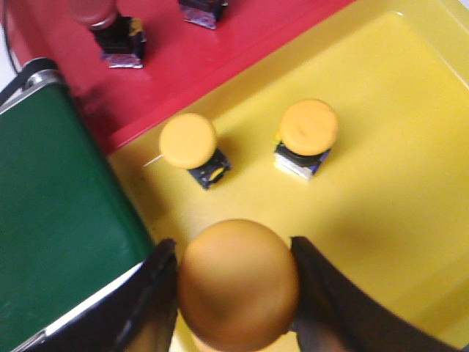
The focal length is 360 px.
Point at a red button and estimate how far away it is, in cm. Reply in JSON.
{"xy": [100, 11], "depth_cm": 26.9}
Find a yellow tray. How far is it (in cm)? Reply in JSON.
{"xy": [396, 147], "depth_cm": 29.4}
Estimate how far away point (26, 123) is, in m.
0.260
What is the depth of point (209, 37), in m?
0.338
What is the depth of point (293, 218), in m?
0.288
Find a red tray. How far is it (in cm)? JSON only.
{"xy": [219, 50], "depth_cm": 33.3}
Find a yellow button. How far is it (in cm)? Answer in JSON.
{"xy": [239, 286], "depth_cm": 9.6}
